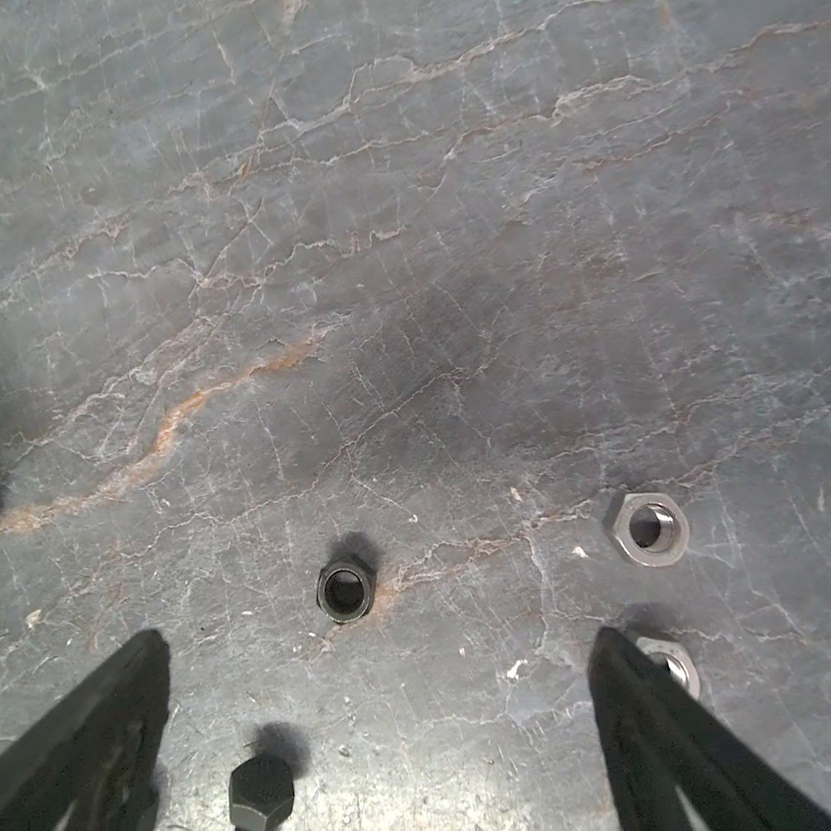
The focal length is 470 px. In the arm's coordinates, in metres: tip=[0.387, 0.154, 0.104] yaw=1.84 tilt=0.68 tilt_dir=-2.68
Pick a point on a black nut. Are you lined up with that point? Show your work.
Black nut: pixel (345, 589)
Spot straight below the gripper: (409, 583)
Gap right in the image ≈ -0.025 m
Gap up in the image ≈ -0.001 m
Image right, in the arm's axes = (cos(yaw), sin(yaw)) = (cos(1.84), sin(1.84)) = (-0.266, 0.964)
Image up, in the arm's axes = (-sin(yaw), cos(yaw)) = (-0.964, -0.266)
Move = gap right × image right + gap up × image up = -0.025 × (-0.266, 0.964) + (-0.001) × (-0.964, -0.266) = (0.008, -0.024) m
Target = tip + move = (0.387, 0.154) + (0.008, -0.024) = (0.395, 0.130) m
Distance to move = √(0.008² + (-0.024)²) = 0.025 m
Lined up (within 0.02 m)? 0.025 ≥ 0.02, so no
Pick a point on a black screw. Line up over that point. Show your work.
Black screw: pixel (260, 795)
Spot straight below the gripper: (409, 583)
Gap right in the image ≈ -0.052 m
Gap up in the image ≈ -0.064 m
Image right, in the arm's axes = (cos(yaw), sin(yaw)) = (cos(1.84), sin(1.84)) = (-0.266, 0.964)
Image up, in the arm's axes = (-sin(yaw), cos(yaw)) = (-0.964, -0.266)
Move = gap right × image right + gap up × image up = -0.052 × (-0.266, 0.964) + (-0.064) × (-0.964, -0.266) = (0.076, -0.033) m
Target = tip + move = (0.387, 0.154) + (0.076, -0.033) = (0.463, 0.121) m
Distance to move = √(0.076² + (-0.033)²) = 0.083 m
Lined up already (within 0.02 m)? 0.083 ≥ 0.02, so no
